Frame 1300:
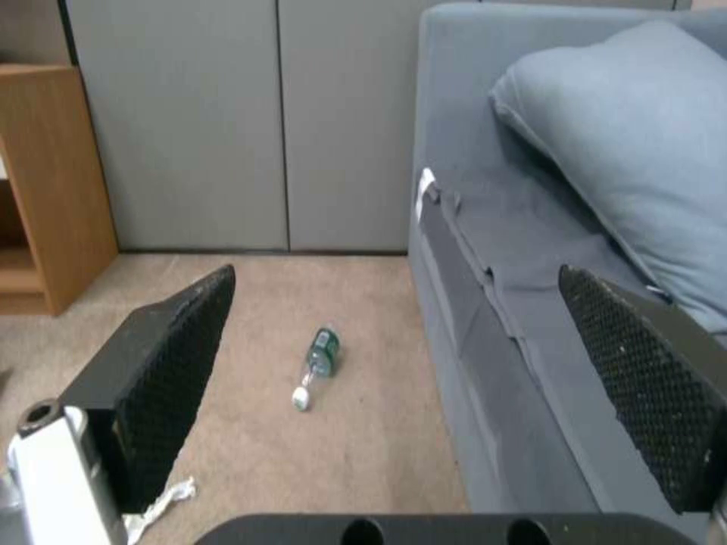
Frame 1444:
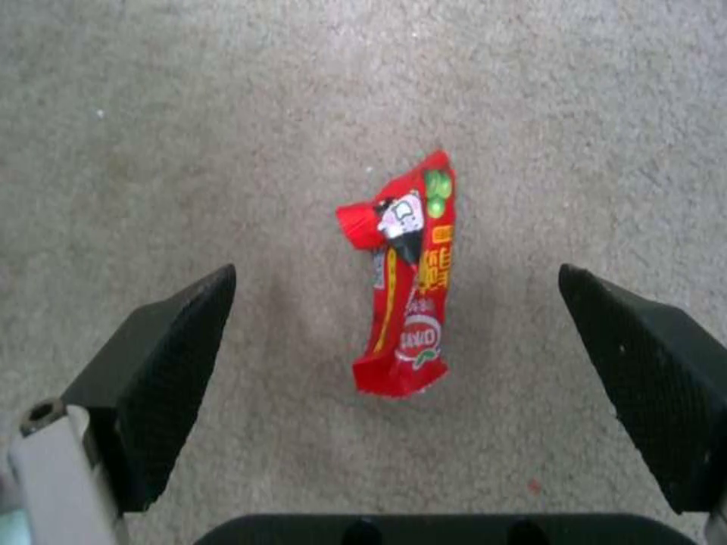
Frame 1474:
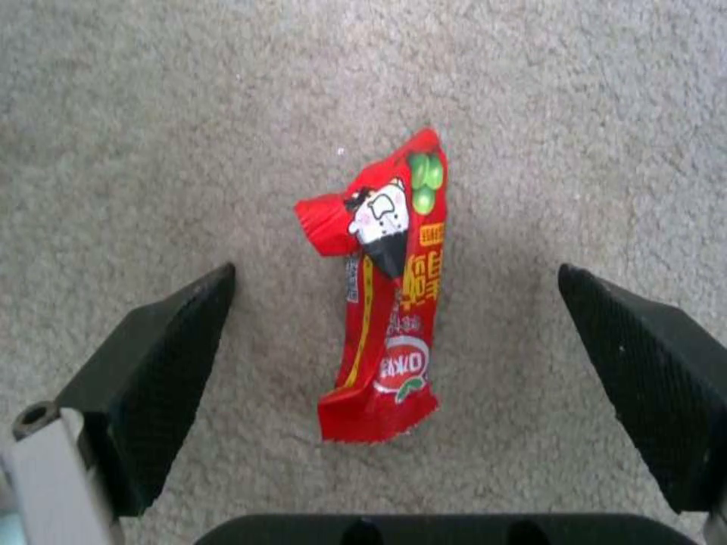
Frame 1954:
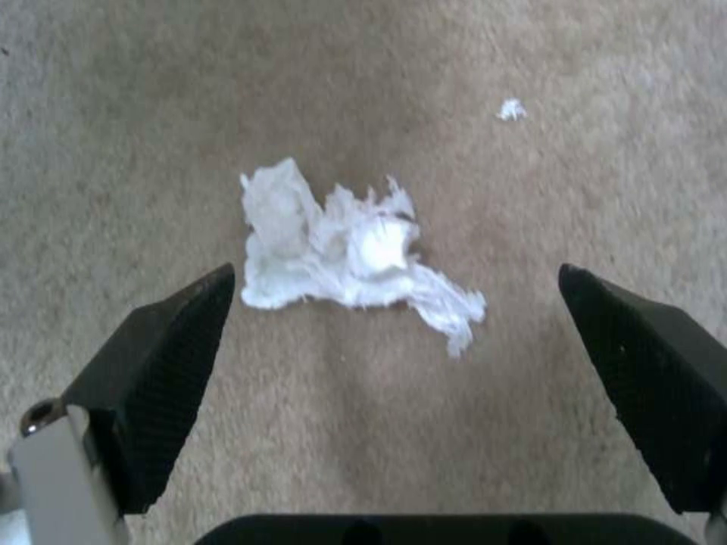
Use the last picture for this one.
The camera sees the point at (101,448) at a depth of 2.8 in.
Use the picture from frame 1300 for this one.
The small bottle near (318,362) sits 30.5 in from the camera.
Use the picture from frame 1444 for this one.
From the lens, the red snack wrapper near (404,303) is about 5.1 in away.
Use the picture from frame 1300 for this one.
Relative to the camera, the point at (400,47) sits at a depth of 40.7 in.
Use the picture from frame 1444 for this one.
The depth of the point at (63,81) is 6.1 in.
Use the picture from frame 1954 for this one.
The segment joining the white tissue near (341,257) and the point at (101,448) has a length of 3.9 in.
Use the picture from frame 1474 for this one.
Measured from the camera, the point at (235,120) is 4.8 in away.
